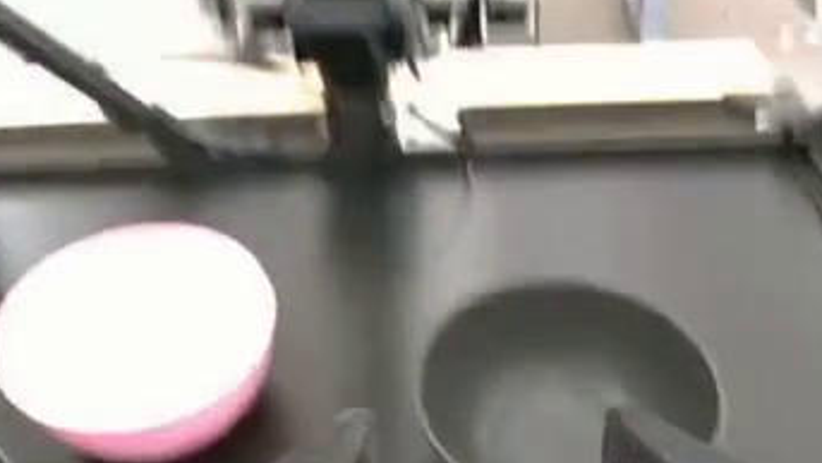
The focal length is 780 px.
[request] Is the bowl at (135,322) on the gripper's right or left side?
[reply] Left for the bowl at (135,322).
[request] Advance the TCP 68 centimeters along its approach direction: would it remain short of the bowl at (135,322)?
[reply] no
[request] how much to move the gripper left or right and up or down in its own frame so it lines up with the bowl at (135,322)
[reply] The gripper should go 18.5 centimeters left and 12.4 centimeters down.
